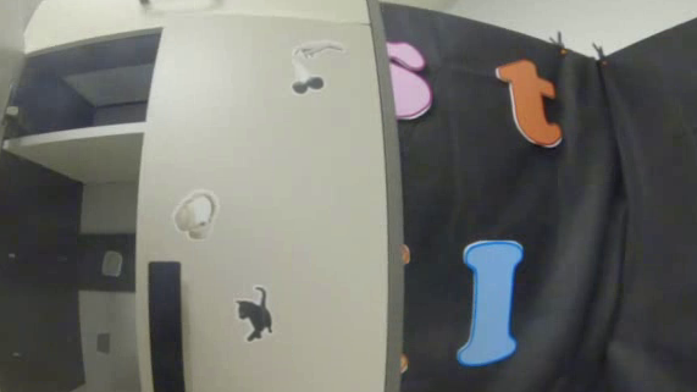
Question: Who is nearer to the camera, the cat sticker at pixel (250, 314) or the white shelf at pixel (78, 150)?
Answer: The cat sticker is nearer.

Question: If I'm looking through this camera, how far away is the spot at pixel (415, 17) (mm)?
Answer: It's about 867mm away.

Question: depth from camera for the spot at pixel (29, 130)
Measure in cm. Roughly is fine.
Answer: That's 40cm.

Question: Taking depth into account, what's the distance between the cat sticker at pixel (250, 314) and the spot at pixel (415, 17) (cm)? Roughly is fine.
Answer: About 86cm.

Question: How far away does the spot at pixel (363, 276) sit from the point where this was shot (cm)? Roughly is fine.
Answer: Approximately 39cm.

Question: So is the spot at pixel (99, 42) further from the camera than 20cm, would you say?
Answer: yep

